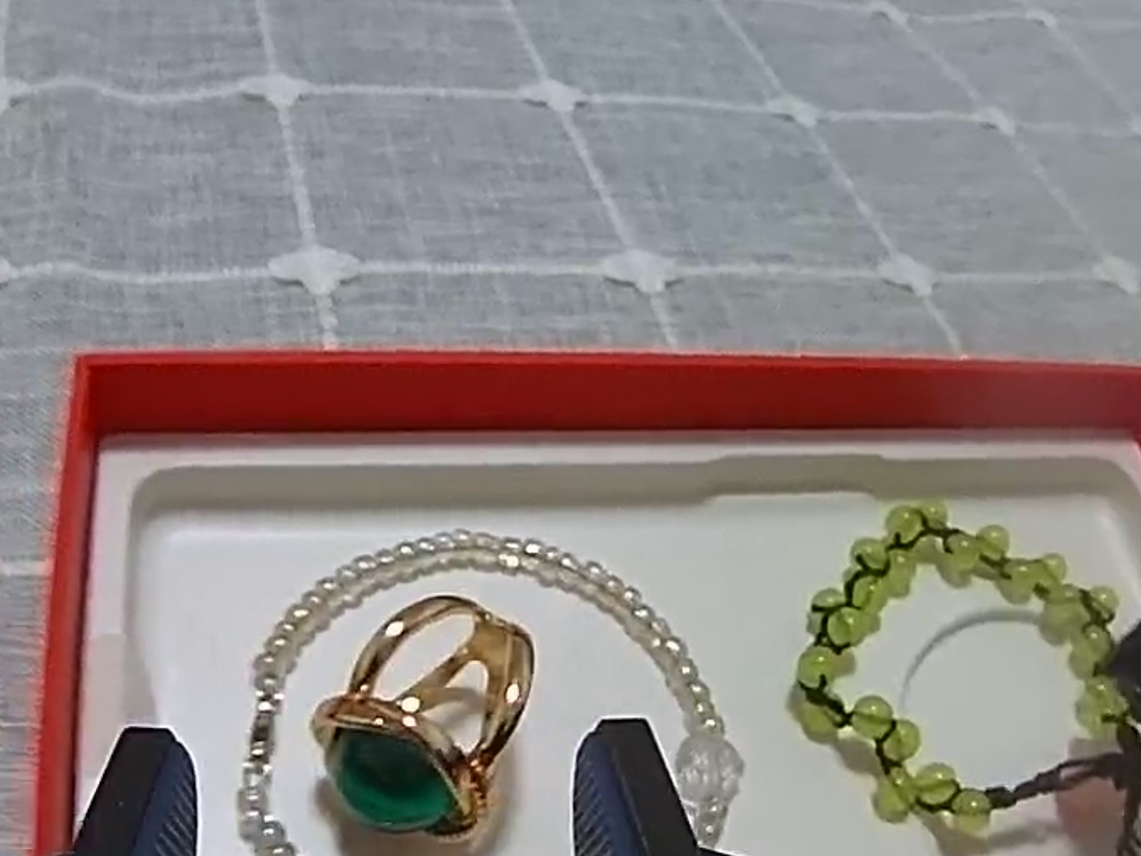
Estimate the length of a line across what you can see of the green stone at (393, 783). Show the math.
True size ≈ 1.4 cm
Edges: (329, 770), (452, 796)
Size in pixels = sqrt((452 - 329)^2 + (796 - 770)^2) = 126 px
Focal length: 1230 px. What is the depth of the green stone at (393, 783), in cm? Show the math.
Depth = focal length * true size / size in pixels = 1230 * 1.4 / 126 = 13.7 cm
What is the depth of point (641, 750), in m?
0.107
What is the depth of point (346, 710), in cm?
13.3
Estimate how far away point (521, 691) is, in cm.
13.9
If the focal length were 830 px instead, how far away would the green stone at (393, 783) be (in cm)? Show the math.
Depth = focal length * true size / size in pixels = 830 * 1.4 / 126 = 9.2 cm
